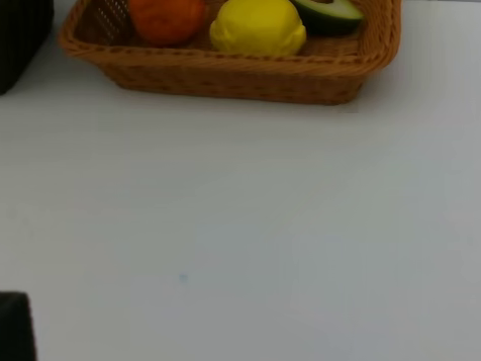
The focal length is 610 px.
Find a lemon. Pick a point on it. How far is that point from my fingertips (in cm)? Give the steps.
Where the fingertips would meet: at (282, 322), depth: about 12.0 cm
Lemon: at (261, 24), depth: about 53.0 cm
Forward = object depth - fingertip depth = 53.0 - 12.0 = 41.0 cm
Right of the fingertips: about -0.2 cm
Down from the fingertips: about -15.4 cm
Total distance = sqrt(forward^2 + right^2 + down^2) = sqrt(41.0^2 + (-0.2)^2 + (-15.4)^2) = 43.8 cm
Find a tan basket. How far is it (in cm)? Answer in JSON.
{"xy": [325, 75], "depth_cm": 48.9}
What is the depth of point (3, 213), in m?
0.488
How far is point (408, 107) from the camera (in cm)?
54.6
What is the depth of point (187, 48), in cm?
60.3
